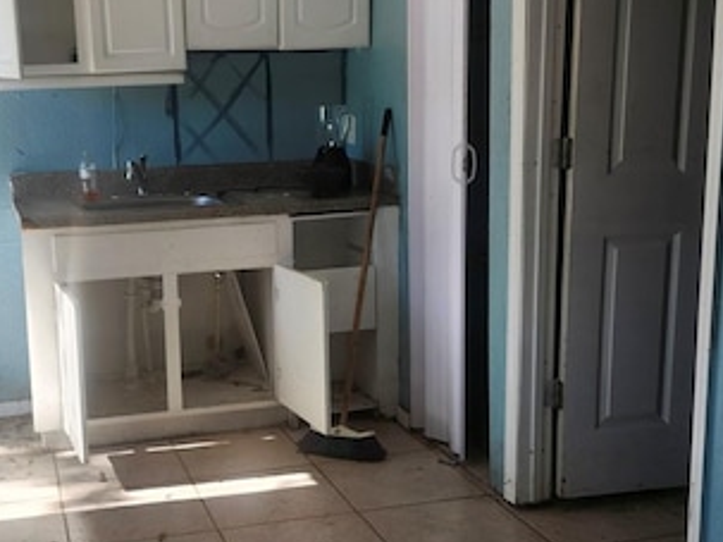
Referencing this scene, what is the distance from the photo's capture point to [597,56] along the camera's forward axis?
3.00 meters

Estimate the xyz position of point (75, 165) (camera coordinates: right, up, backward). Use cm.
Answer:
(-117, 43, -399)

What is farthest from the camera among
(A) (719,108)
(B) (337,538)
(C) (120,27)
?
(C) (120,27)

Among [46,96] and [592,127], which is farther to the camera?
[46,96]

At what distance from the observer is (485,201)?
357cm

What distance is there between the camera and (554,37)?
9.75 ft

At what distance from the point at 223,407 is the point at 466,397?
0.95m

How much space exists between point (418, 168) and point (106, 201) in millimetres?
1213

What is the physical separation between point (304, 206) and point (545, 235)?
1.05 metres

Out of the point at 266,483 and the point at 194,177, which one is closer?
the point at 266,483

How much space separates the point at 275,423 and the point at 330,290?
579 millimetres

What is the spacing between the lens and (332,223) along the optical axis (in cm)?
412

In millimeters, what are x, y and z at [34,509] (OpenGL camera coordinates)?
(-1070, -783, -3170)

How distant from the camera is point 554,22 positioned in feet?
9.74

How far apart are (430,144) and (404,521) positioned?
1.31 metres

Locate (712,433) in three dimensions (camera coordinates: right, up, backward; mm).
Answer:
(775, -364, -2347)

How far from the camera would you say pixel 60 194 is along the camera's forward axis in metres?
3.97

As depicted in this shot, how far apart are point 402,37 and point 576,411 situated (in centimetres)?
149

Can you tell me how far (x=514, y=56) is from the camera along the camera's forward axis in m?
3.02

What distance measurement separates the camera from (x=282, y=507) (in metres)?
3.22

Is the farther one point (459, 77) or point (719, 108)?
point (459, 77)

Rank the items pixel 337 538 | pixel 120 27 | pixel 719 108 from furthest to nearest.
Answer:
pixel 120 27 > pixel 337 538 > pixel 719 108

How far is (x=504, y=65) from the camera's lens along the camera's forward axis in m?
3.10
